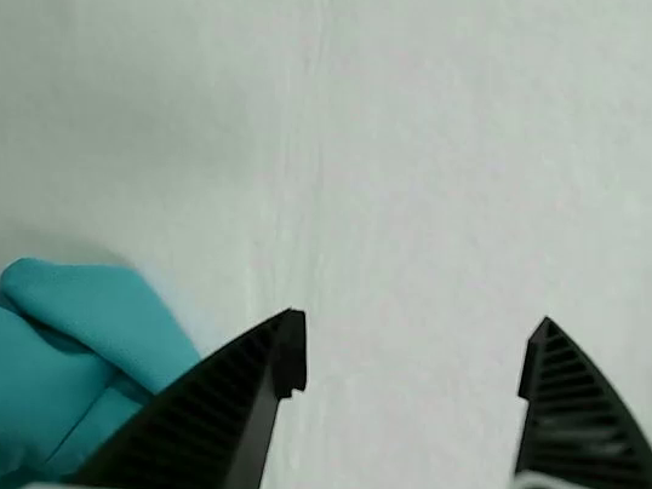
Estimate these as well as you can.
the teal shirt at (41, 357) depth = 19 cm
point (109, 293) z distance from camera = 22 cm
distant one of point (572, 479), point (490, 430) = point (490, 430)
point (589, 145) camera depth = 23 cm
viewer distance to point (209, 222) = 24 cm
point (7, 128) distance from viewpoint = 25 cm
